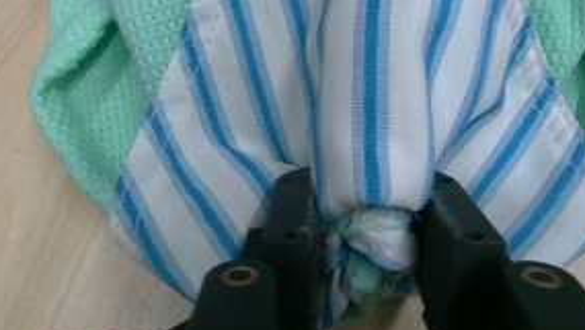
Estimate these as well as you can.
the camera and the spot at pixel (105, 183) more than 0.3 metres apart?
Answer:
nope
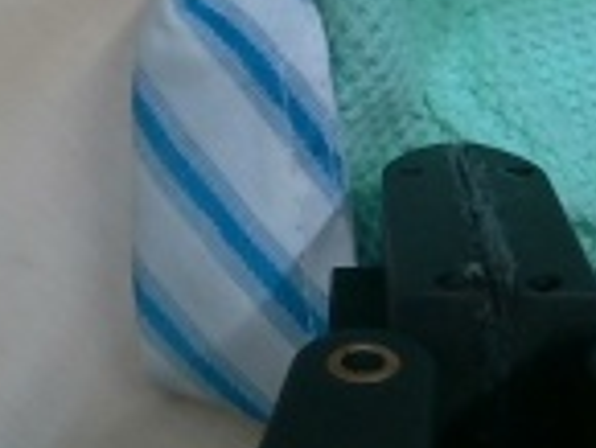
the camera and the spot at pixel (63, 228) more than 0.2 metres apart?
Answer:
nope
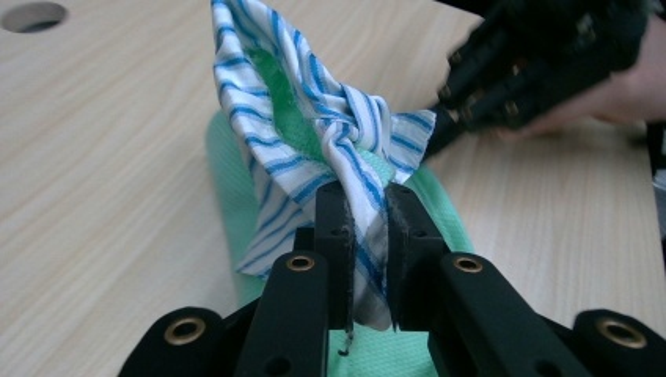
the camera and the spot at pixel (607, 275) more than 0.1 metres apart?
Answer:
yep
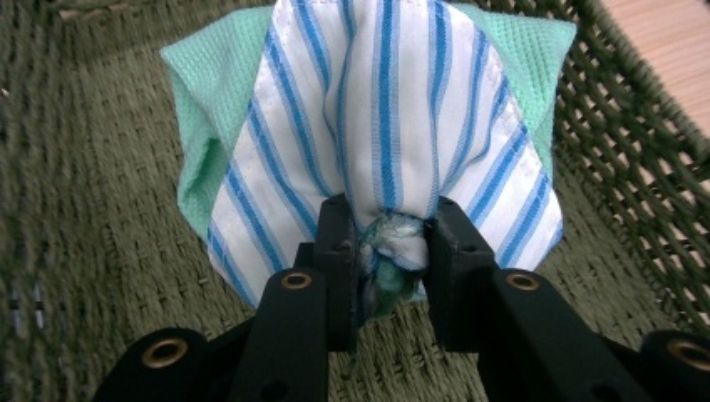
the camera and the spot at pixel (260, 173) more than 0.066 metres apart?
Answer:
yep
